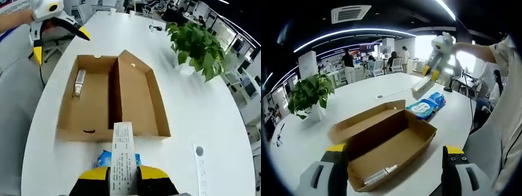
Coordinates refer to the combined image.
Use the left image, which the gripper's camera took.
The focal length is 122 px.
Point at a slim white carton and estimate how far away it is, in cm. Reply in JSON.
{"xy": [123, 159], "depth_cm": 12.7}
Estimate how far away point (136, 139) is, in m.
0.36
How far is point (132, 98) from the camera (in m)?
0.36
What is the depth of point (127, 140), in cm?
15.3
